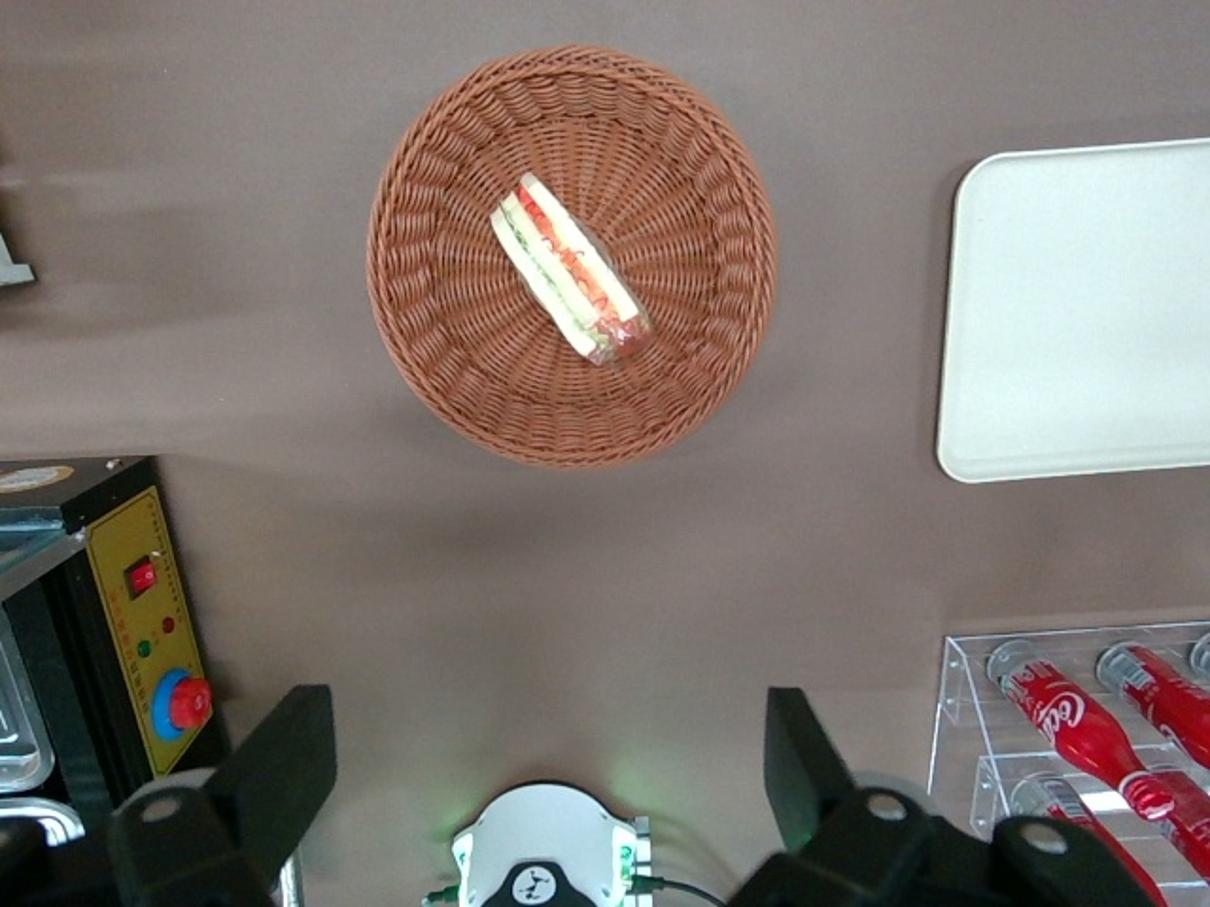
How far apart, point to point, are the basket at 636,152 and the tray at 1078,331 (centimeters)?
About 39.0 cm.
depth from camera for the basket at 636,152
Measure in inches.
About 21.1 in.
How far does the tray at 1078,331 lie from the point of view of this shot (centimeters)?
About 59.9 cm.
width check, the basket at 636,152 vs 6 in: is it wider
Yes.
